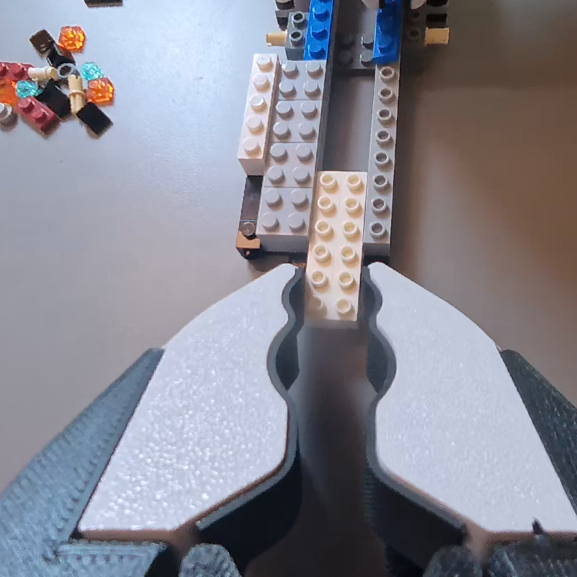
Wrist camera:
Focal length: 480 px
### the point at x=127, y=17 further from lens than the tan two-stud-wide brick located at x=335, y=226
Yes.

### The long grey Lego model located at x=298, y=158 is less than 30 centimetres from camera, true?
Yes.

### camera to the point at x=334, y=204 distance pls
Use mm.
146

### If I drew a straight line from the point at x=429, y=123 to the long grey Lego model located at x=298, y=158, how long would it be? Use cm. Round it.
5

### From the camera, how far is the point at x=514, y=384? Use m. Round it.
0.08

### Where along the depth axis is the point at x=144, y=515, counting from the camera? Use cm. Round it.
7

